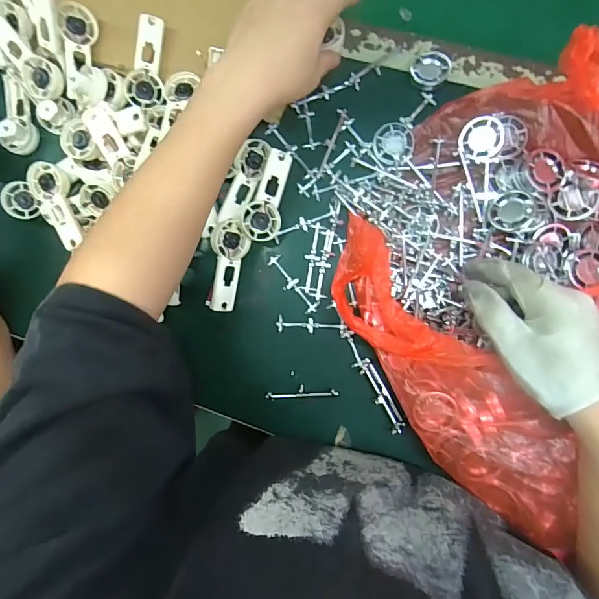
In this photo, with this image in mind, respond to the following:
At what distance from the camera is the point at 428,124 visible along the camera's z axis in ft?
1.312

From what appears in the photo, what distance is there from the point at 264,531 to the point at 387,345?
17.2cm

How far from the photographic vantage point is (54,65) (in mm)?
426

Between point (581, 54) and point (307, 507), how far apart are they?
35.0 cm

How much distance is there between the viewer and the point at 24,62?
1.389ft

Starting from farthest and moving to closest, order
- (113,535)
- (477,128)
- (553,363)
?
(477,128)
(553,363)
(113,535)

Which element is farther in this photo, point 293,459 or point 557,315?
point 293,459

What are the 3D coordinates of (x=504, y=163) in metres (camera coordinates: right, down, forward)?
(0.196, -0.131, 0.383)

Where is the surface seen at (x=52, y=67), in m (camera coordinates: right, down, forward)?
(-0.263, -0.247, 0.424)

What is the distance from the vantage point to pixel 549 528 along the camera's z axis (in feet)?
1.153

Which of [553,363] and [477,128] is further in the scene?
[477,128]

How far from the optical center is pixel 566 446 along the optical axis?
0.331 metres

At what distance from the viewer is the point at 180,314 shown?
0.429 meters

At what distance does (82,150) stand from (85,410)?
307mm

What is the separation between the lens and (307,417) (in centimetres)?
41.2

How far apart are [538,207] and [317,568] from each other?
34.3cm

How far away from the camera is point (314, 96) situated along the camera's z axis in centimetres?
41.9

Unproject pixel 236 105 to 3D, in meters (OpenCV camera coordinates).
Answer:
(-0.047, -0.147, 0.301)

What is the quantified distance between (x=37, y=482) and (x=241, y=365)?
0.236m

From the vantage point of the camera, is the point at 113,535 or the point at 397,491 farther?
the point at 397,491

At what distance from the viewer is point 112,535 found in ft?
0.616

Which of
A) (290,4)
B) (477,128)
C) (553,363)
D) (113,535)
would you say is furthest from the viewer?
(477,128)
